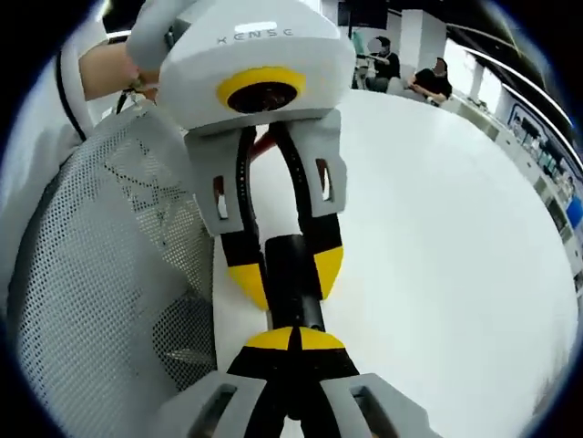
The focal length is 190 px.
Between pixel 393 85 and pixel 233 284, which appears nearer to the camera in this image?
pixel 233 284

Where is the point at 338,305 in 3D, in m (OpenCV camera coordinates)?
(0.038, 0.060, 0.150)

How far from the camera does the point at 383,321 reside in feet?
0.454

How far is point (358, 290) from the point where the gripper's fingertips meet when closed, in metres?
0.055

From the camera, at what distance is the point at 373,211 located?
0.677ft

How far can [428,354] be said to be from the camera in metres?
0.113

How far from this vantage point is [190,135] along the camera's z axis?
0.290 ft

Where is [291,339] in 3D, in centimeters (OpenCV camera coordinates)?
(-0.1, 5.7, 9.2)

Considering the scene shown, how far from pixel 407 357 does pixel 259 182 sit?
0.826ft

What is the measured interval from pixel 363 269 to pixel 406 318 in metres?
0.062

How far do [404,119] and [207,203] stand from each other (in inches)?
21.50

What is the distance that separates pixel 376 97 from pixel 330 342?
74.2 centimetres

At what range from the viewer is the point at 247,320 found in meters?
0.146

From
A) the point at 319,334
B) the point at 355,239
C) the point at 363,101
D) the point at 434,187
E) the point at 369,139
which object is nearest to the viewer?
the point at 319,334

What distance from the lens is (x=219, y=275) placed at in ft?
0.559

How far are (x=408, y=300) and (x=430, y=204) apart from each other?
144 mm

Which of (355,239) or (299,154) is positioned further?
(355,239)

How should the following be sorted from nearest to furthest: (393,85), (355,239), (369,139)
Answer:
(355,239)
(369,139)
(393,85)

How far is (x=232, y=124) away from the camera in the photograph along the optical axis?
0.084 m

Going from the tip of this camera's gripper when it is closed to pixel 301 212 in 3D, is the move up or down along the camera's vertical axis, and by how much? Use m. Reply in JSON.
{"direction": "up", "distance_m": 0.069}

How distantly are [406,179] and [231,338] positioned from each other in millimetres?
293

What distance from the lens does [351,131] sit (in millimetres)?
321

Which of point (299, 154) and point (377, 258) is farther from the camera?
point (377, 258)

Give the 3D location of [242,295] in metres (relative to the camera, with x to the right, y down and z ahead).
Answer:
(-0.044, 0.054, 0.159)

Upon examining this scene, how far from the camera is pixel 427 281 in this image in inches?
6.05

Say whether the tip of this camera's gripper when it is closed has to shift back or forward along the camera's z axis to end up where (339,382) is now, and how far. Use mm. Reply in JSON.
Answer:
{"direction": "back", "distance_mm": 76}

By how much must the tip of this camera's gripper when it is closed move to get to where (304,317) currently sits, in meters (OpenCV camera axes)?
(-0.002, 0.007, 0.007)
